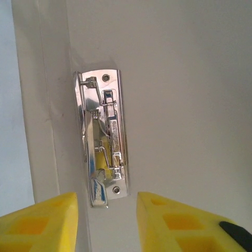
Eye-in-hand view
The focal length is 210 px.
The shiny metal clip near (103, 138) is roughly thirty-four millimetres across.
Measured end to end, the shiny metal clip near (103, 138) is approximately one hundred three millimetres.
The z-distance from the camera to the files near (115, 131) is one hundred sixty-four millimetres.
